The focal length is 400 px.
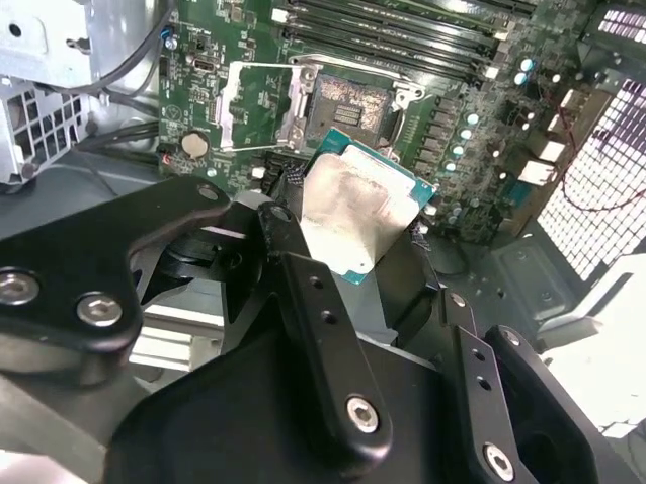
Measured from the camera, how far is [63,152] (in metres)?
0.300

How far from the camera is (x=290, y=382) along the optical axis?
0.231 ft

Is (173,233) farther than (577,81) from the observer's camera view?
No

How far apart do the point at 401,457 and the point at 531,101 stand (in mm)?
306

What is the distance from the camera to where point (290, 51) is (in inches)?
11.12

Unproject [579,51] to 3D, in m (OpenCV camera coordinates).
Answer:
(0.180, -0.134, 0.279)

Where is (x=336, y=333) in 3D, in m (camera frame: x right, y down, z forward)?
(0.003, 0.017, 0.075)

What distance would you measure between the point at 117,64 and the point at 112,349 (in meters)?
0.314

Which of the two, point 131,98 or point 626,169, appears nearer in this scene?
point 626,169

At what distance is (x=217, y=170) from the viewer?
13.30 inches

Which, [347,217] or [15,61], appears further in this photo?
[15,61]

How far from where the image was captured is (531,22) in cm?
26.9

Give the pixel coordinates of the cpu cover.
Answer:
[257, 104]

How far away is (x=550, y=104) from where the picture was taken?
0.969 feet

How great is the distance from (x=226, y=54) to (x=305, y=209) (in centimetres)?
19.6

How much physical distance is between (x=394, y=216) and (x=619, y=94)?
0.218 metres

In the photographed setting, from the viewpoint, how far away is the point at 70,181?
1.033ft

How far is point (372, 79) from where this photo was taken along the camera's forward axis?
29.2 centimetres
